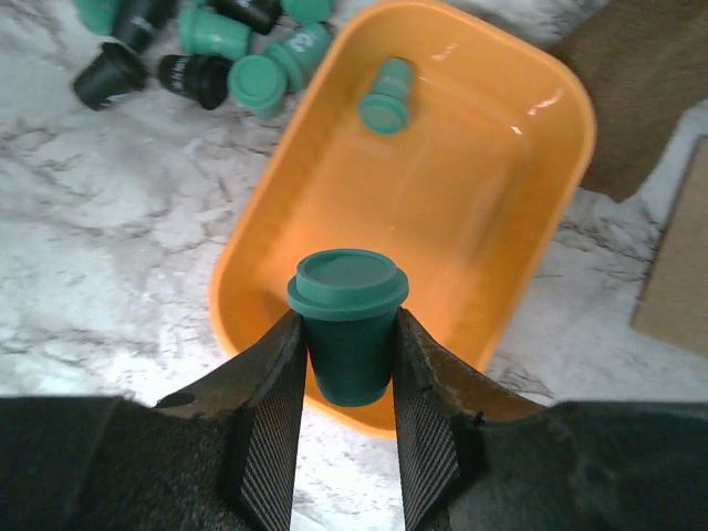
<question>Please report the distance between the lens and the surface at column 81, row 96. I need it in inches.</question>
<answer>11.7 inches from the camera.</answer>
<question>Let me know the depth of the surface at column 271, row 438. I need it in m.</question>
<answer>Approximately 0.084 meters.</answer>
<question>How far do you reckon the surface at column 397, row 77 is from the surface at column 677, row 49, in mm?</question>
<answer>Just about 155 millimeters.</answer>
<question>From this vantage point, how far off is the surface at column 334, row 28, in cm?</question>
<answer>32.0 centimeters.</answer>
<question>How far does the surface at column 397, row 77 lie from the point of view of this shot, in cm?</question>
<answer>That's 28.8 centimeters.</answer>
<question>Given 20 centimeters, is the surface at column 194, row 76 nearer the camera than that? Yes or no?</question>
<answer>No.</answer>
